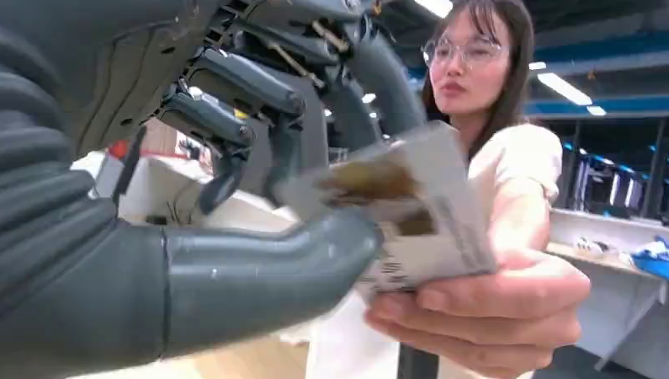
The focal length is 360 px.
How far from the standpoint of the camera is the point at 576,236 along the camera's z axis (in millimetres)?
1839

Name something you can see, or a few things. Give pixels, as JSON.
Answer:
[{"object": "card", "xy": [404, 213]}]

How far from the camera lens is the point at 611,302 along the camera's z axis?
5.714ft

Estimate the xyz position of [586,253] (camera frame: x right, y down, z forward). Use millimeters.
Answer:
(1222, 309, 1687)

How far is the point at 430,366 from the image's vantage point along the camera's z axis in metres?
0.319

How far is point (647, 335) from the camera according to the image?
1601mm

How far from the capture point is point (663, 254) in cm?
151.6

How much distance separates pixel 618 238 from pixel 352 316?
1.891m

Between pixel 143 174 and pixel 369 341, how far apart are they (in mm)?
969

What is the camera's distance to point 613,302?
173.4 centimetres

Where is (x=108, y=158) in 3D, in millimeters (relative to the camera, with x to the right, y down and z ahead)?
(-700, -95, 1152)

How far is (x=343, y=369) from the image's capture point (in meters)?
0.407

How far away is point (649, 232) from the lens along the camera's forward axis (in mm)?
1626
